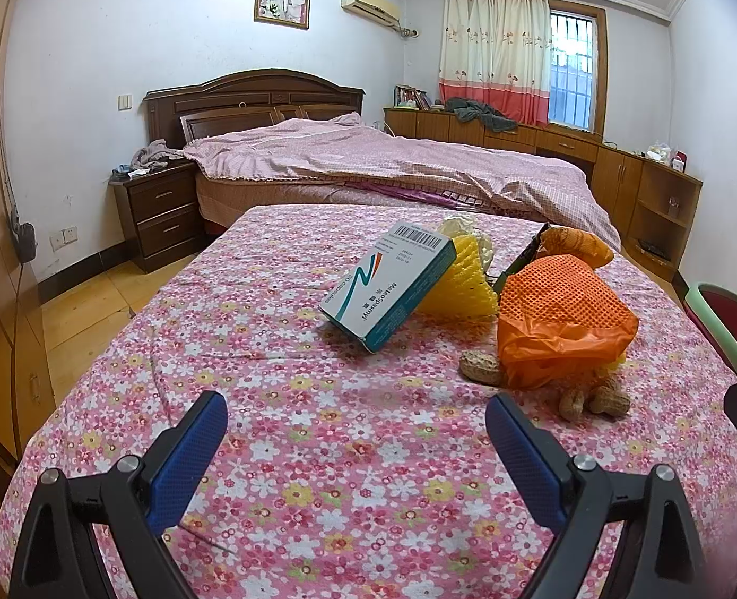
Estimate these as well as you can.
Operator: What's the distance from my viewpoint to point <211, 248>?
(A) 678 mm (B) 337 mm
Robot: (B) 337 mm
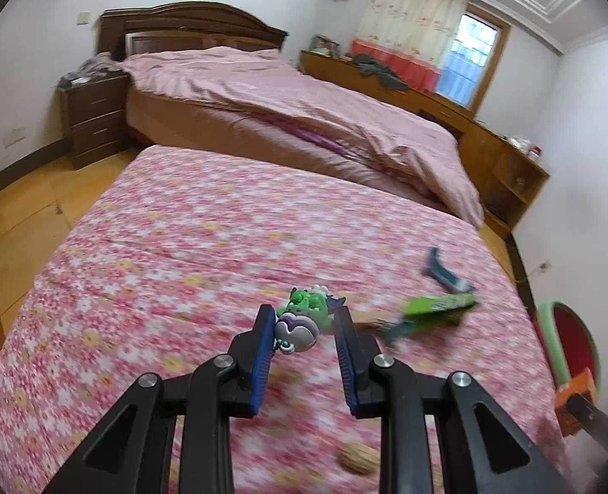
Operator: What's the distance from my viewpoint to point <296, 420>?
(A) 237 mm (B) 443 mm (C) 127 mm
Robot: (C) 127 mm
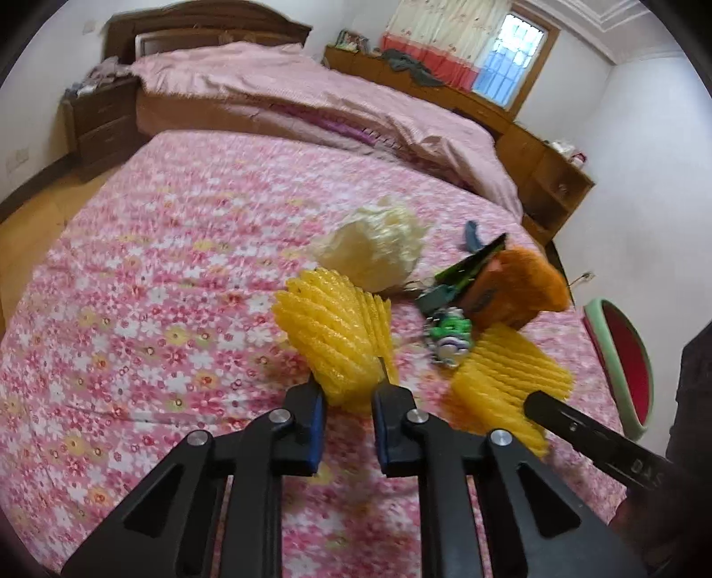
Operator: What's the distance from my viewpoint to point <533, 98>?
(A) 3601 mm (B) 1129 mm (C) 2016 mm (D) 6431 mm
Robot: (C) 2016 mm
